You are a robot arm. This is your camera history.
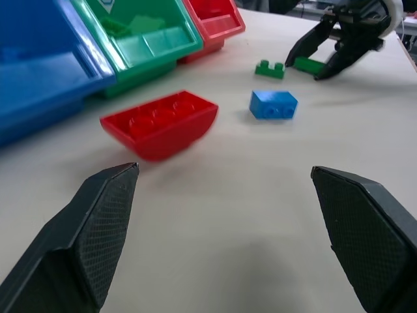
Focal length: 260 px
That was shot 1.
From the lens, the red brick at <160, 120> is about 14.9 cm away.
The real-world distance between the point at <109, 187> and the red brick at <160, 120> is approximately 8.1 cm.
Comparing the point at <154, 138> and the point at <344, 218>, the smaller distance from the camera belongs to the point at <344, 218>.
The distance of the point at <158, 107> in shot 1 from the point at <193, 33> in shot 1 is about 13.8 cm.
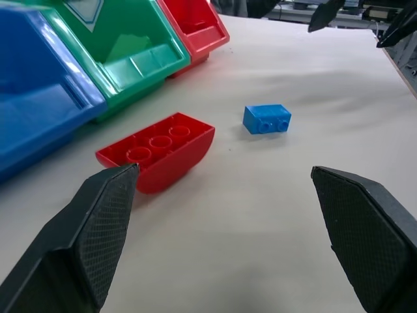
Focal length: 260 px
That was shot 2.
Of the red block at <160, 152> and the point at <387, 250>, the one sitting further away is the red block at <160, 152>.
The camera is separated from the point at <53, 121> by 14.4 cm.
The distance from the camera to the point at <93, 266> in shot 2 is 6.3 cm.
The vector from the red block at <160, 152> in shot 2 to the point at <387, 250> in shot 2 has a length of 11.0 cm.
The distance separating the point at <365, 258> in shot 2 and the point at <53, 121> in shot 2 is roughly 15.7 cm.
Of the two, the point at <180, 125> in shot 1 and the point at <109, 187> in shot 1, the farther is the point at <180, 125> in shot 1.
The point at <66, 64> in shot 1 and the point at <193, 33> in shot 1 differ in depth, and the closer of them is the point at <66, 64> in shot 1.
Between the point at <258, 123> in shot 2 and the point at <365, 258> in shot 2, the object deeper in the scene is the point at <258, 123> in shot 2.
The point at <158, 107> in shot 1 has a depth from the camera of 16.1 cm.
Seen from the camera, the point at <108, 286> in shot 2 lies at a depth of 7.2 cm.
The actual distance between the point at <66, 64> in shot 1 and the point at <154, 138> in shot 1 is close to 7.8 cm.
